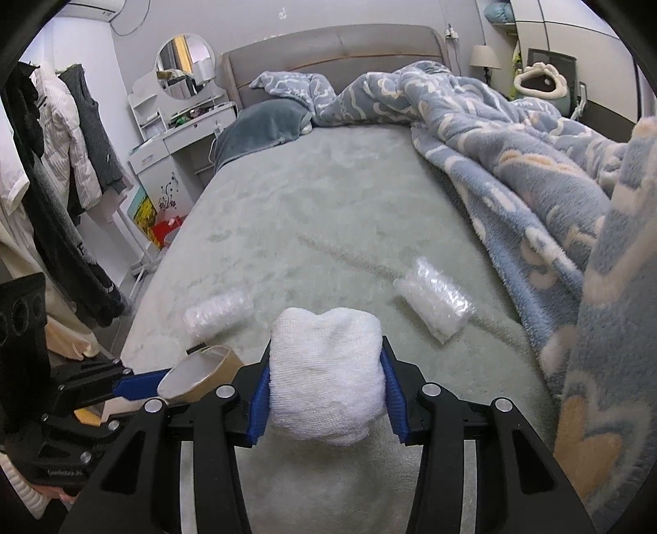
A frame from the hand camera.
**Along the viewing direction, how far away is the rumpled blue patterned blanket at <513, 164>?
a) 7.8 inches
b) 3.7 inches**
a

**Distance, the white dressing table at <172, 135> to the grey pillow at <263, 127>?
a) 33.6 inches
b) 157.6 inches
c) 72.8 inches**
a

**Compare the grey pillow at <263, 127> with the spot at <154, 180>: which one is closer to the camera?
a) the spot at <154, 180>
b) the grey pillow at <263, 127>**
b

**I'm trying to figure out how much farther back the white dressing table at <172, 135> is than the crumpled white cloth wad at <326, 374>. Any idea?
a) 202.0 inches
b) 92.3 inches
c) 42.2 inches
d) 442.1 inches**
c

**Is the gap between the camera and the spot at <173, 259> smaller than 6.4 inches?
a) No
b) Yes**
a

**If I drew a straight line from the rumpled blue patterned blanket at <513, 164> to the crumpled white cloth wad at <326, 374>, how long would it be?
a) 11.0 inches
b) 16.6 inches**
a

